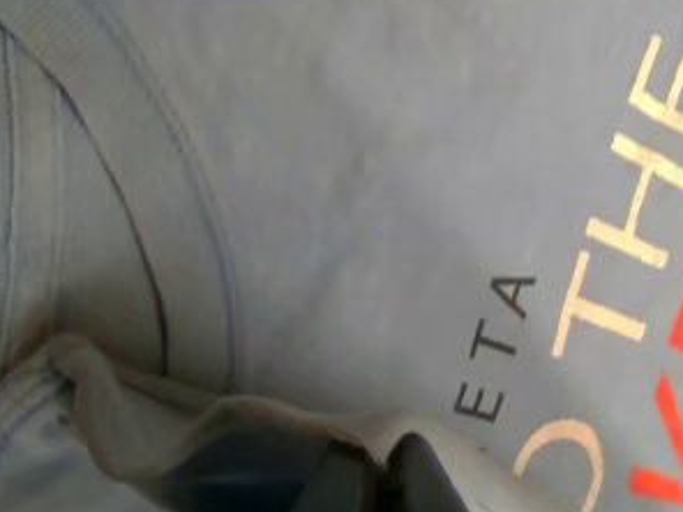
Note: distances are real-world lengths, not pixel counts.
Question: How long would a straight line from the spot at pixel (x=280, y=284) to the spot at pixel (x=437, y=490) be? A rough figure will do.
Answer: 11 cm.

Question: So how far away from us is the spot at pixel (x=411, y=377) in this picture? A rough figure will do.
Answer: 19 cm.

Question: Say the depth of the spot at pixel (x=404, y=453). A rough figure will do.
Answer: 9 cm.

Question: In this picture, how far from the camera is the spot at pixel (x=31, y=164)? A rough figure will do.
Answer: 16 cm.

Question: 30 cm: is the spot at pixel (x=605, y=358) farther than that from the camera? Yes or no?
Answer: No.

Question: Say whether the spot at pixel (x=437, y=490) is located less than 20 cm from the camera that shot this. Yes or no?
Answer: Yes.

